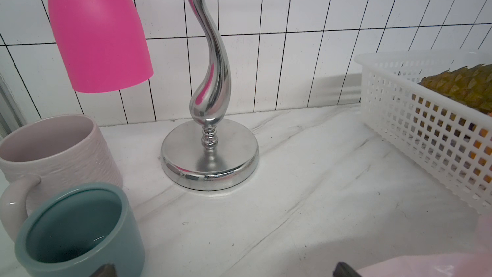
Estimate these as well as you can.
Q1. Which is closer to the tips of the gripper's fingers, the pineapple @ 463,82 or the chrome stand @ 210,148?
A1. chrome stand

Q2. The grey-blue cup stays put; to reach it, must the chrome stand @ 210,148 move farther from the camera or closer to it?
A2. closer

Q3. Please determine whether the white perforated basket @ 465,146 exceeds 75 centimetres in straight-line distance from the gripper's fingertips.
A3. No.

Q4. Which way must the pale pink mug move to be centred horizontally in the photo, right or left?
A4. right

Q5. Say left or right: where is the gripper relative to the grey-blue cup in the picture?
A5. right

